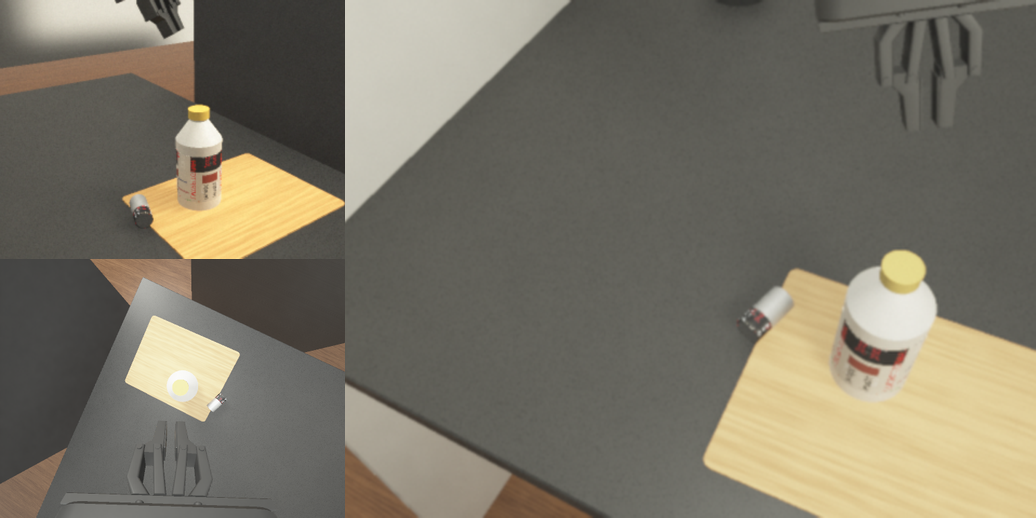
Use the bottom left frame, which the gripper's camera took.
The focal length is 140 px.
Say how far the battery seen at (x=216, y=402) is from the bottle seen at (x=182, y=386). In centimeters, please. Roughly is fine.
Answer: approx. 16 cm
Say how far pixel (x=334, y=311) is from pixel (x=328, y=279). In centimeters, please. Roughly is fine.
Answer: approx. 16 cm
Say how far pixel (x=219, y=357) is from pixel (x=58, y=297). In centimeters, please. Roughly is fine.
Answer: approx. 56 cm
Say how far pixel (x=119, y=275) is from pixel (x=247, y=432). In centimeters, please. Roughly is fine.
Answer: approx. 151 cm
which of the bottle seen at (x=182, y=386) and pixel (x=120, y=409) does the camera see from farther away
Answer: pixel (x=120, y=409)
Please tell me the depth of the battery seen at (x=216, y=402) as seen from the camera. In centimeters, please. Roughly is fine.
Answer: approx. 36 cm
